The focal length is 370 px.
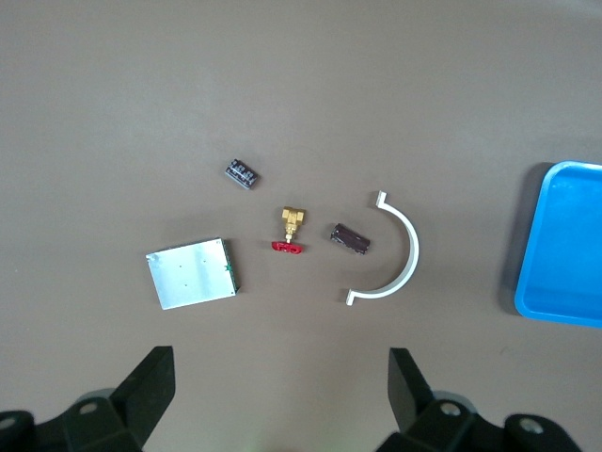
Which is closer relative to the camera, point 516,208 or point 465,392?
point 516,208

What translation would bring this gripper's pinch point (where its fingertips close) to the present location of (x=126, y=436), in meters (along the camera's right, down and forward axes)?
(-0.032, -0.013, -0.078)

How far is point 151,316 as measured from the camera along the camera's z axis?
0.655 metres

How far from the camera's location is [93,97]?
59.1 cm

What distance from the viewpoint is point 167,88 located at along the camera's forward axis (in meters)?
0.587

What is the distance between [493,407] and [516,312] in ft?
0.619

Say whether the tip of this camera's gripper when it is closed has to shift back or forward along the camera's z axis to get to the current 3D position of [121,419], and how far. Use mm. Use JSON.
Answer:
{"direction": "back", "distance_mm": 55}

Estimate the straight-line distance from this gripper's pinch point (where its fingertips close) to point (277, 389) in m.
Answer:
0.562

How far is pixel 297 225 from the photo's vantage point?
62.0cm

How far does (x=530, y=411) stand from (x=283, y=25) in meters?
0.806

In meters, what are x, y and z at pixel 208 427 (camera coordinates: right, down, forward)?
(-0.182, 0.376, 0.690)

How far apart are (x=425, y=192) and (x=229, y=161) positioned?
1.081 feet

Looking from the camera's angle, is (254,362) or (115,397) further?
(254,362)

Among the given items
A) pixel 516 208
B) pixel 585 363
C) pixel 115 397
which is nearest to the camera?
pixel 115 397

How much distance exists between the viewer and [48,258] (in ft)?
2.098

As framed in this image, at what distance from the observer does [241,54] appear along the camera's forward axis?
0.576 meters

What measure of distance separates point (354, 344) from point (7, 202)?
65.3cm

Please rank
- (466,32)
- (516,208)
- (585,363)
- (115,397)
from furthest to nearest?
(585,363), (516,208), (466,32), (115,397)

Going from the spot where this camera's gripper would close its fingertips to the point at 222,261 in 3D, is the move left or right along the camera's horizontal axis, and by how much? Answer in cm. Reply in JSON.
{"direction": "left", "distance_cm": 12.3}

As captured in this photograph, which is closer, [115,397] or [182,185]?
[115,397]

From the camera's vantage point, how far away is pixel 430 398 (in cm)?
11.6

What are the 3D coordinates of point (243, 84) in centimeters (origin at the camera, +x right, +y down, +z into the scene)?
(-9.8, -23.4, 58.4)

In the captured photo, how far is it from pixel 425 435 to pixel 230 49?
608 mm

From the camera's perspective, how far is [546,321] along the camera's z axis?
0.641m

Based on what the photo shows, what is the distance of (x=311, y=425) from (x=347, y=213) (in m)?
0.407

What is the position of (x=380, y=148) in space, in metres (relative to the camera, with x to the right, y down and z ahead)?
(0.125, -0.133, 0.596)

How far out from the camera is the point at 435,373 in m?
0.662
